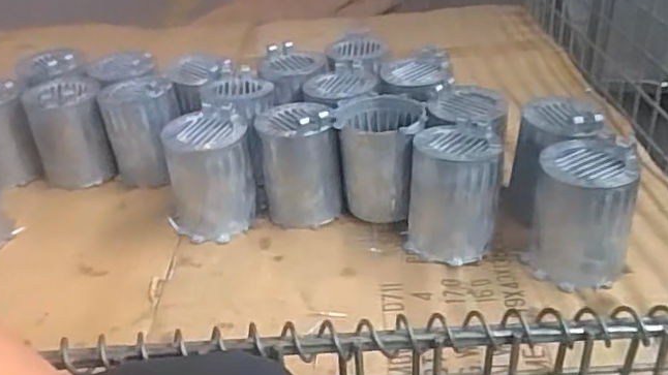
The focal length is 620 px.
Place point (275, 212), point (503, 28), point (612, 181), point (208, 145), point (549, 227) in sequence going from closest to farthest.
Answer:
point (612, 181) < point (549, 227) < point (208, 145) < point (275, 212) < point (503, 28)

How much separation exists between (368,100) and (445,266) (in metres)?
0.199

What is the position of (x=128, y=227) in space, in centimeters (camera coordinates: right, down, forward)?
(-23.0, 4.5, 70.9)

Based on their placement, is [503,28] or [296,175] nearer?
[296,175]

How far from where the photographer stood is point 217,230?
66.5cm

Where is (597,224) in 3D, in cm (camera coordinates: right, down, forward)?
(22.6, 3.2, 52.2)

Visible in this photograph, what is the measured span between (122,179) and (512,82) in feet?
1.936

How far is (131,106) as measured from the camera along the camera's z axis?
2.350ft

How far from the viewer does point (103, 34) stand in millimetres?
1263

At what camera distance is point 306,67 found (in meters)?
0.785

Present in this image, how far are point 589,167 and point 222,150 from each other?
13.70 inches

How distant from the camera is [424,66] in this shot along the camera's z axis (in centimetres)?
73.4

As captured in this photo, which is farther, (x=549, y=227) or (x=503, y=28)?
(x=503, y=28)

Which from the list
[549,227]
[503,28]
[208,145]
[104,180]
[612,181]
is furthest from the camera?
[503,28]

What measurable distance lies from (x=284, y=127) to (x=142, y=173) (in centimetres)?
22.4

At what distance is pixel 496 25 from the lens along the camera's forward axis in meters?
1.149

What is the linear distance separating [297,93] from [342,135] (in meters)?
0.152

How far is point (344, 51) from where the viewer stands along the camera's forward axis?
812 millimetres

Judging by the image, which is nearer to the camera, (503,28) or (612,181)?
(612,181)

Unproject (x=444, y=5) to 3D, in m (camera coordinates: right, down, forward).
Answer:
(0.231, -0.382, 1.294)

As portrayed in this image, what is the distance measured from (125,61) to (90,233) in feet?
0.846

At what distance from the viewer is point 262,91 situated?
29.63 inches

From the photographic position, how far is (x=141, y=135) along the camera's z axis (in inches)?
29.16
